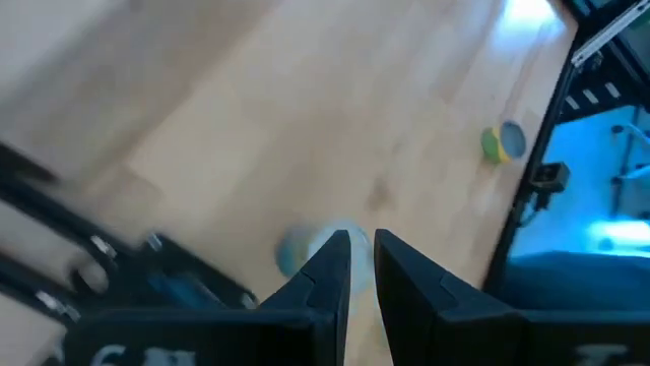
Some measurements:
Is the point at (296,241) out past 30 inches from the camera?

No.

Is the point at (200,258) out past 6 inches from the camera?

Yes.

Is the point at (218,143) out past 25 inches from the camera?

No.

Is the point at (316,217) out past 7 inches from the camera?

Yes.

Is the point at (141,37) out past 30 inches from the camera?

No.

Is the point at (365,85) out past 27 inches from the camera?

No.

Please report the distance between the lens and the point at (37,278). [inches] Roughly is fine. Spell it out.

Eleven inches.

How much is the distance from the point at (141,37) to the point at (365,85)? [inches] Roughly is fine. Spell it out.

Eleven inches.

